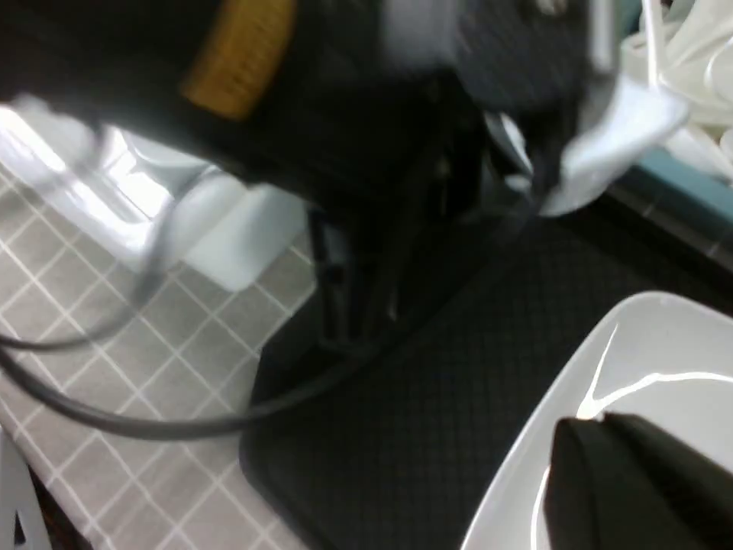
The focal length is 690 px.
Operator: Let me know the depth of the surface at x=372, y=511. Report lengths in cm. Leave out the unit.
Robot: 43.2
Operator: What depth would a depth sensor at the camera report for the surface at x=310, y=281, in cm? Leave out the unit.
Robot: 50.6
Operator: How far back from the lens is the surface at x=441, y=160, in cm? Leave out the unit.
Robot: 22.9
